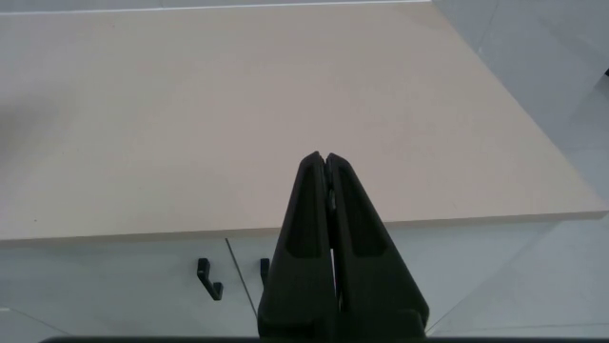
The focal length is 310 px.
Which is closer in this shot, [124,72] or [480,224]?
[480,224]

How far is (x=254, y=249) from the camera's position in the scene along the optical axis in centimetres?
37.9

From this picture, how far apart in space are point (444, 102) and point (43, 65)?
674mm

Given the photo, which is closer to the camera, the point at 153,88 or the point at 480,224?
the point at 480,224

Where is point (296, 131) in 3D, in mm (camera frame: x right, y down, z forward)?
(-8, -54, 426)

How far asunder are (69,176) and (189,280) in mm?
203

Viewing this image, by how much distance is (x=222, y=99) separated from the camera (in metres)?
0.474

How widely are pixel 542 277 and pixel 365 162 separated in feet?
3.436

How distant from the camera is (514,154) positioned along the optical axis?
399 mm

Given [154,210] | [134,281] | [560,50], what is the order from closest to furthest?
[154,210]
[134,281]
[560,50]

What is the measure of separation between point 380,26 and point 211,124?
41.7cm

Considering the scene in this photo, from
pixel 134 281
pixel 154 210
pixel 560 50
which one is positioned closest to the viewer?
pixel 154 210

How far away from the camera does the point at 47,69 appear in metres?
0.530

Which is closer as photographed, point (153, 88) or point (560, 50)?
point (153, 88)

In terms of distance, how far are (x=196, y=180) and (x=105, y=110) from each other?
0.686 ft

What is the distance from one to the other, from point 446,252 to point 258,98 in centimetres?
34.2

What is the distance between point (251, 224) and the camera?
0.335 m

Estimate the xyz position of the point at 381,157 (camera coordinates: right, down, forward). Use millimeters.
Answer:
(101, -17, 396)

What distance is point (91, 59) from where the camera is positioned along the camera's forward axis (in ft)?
1.805

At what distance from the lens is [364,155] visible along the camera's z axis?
0.398 metres

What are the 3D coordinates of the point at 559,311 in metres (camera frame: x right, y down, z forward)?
(0.824, 0.446, 0.982)

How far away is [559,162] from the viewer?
389mm

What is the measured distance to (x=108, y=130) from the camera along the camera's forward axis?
1.407ft
